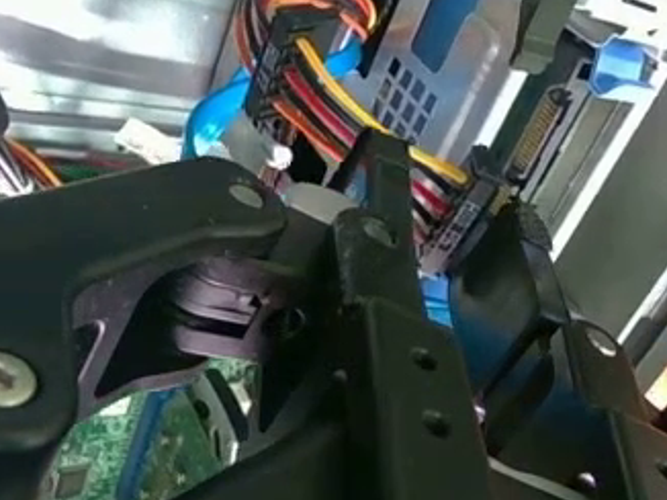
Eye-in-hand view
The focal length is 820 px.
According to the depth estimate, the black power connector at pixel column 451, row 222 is 6.0 inches from the camera.
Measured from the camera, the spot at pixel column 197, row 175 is 4.4 inches away.
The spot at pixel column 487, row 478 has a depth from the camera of 3.0 inches.
